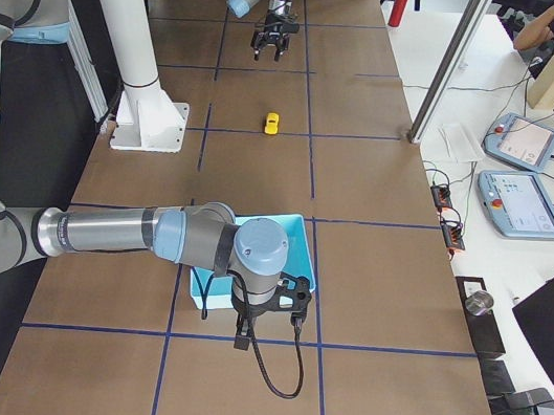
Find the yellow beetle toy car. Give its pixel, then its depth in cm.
(272, 118), 146.4 cm
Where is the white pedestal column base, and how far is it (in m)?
(147, 116), 1.371 m
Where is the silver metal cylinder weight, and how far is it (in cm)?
(479, 303), 108.6 cm
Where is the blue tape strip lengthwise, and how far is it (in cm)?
(308, 70), 170.8 cm
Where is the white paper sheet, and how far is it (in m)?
(461, 147), 1.563 m
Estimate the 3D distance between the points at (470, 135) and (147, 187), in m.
1.31
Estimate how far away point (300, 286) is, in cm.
66.1
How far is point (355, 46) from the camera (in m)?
1.81
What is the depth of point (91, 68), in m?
1.29
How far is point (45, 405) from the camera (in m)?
0.93
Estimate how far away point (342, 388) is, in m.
0.95
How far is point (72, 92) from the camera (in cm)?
141.3
